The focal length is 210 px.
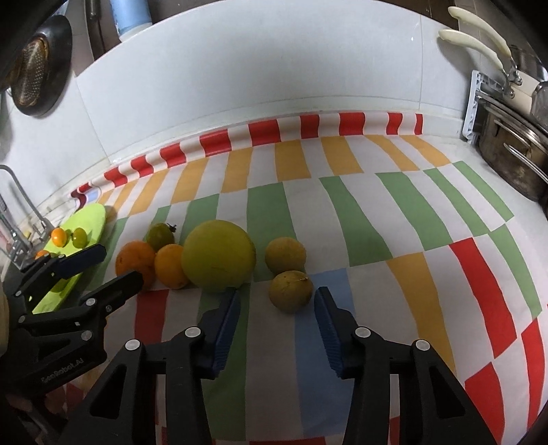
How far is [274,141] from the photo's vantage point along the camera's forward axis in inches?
11.59

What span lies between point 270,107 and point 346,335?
1.009 feet

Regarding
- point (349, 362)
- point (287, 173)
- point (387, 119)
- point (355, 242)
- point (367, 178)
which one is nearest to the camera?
point (349, 362)

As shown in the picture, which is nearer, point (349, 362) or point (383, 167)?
point (349, 362)

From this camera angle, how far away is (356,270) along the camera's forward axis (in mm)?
143

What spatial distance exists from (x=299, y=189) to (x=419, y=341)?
0.179 metres

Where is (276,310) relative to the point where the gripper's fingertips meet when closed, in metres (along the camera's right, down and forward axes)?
(-0.001, 0.013, 0.003)

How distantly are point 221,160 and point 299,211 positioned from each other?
162 millimetres

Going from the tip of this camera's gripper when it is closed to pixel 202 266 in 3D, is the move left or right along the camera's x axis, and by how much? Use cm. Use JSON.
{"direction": "left", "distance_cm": 4.6}

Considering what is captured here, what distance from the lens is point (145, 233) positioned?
20.4cm

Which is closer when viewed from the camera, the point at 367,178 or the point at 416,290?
the point at 416,290

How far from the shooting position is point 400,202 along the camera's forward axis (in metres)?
0.182

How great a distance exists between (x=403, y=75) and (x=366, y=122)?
0.124 m

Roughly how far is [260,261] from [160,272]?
7.8 cm

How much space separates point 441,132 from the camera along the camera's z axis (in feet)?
0.922

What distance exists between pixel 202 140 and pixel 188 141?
23mm

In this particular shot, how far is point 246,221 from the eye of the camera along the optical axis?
0.192 metres

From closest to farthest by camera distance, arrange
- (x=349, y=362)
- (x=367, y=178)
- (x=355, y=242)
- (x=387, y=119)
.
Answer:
(x=349, y=362), (x=355, y=242), (x=367, y=178), (x=387, y=119)

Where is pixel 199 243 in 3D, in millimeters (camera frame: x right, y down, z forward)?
(-48, 5, 125)

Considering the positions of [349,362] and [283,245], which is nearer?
[349,362]

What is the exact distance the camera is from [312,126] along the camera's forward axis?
278 millimetres

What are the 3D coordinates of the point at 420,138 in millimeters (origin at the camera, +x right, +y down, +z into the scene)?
(244, -166, 270)

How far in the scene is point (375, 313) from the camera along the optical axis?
0.120m

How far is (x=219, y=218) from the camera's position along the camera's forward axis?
200 millimetres

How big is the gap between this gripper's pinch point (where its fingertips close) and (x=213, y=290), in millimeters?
43

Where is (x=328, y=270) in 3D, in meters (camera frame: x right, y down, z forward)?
(0.037, 0.025, 0.147)

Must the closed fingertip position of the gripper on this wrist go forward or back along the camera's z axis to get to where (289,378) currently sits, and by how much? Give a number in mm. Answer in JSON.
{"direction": "back", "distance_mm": 28}
